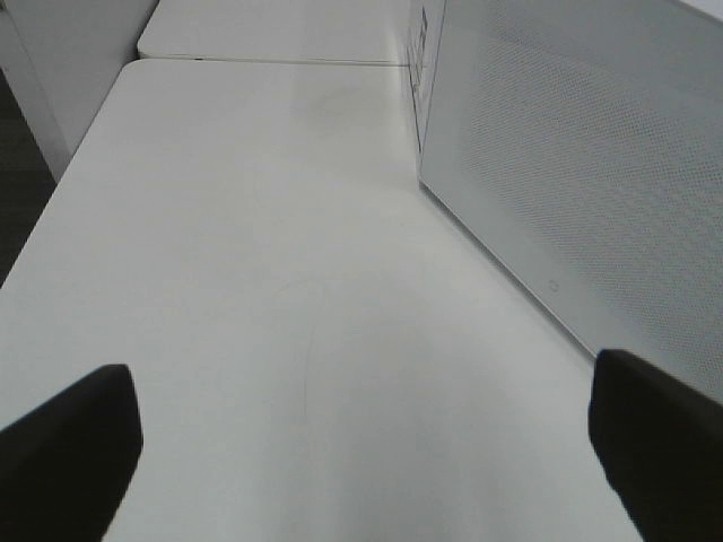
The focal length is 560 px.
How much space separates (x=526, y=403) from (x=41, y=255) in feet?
1.320

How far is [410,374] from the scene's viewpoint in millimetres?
404

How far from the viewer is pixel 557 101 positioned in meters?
0.356

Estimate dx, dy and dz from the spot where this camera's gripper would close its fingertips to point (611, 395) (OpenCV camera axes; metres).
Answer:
(0.050, -0.002, -0.009)

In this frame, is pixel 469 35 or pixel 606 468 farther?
pixel 469 35

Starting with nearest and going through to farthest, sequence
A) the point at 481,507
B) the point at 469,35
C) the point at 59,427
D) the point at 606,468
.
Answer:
the point at 59,427 → the point at 606,468 → the point at 481,507 → the point at 469,35

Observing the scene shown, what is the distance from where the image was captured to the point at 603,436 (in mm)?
116

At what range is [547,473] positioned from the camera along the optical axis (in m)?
0.359

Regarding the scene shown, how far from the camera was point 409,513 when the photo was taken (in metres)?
0.338

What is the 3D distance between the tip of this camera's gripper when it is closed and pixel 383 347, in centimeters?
30.2

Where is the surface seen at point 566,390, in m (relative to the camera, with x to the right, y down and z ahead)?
(0.148, 0.103, 0.401)

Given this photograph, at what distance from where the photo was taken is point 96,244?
47.9 centimetres

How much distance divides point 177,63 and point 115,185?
0.742 feet

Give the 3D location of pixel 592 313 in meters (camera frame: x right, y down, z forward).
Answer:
(0.164, 0.047, 0.395)

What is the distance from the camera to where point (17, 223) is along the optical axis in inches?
58.64

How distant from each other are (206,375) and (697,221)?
322 mm

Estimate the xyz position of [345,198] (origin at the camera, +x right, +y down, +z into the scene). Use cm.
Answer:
(-1.4, -4.6, 53.1)

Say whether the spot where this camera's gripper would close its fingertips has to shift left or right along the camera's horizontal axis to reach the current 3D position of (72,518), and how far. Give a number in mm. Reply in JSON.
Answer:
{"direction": "left", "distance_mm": 49}

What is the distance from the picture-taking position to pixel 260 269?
1.533 ft

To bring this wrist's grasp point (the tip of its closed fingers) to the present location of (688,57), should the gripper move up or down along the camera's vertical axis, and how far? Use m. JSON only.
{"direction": "up", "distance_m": 0.124}

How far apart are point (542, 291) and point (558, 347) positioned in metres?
0.043

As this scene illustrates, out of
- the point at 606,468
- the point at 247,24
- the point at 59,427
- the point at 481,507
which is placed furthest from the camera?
the point at 247,24

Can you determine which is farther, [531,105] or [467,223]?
[467,223]

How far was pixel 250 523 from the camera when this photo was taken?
0.332m

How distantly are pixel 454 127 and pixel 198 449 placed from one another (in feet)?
1.012

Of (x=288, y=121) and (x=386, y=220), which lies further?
(x=288, y=121)

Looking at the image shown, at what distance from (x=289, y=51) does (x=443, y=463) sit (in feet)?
1.793
